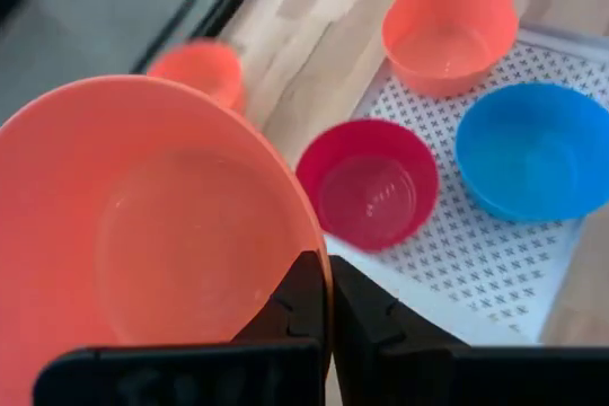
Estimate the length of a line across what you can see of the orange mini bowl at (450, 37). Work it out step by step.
True span ≈ 11.1 cm
Opposite edges: (386, 48), (510, 48)
Apparent span = 510 - 386 = 124 px
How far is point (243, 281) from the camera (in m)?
0.144
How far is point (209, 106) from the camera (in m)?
0.100
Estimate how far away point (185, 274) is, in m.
0.150
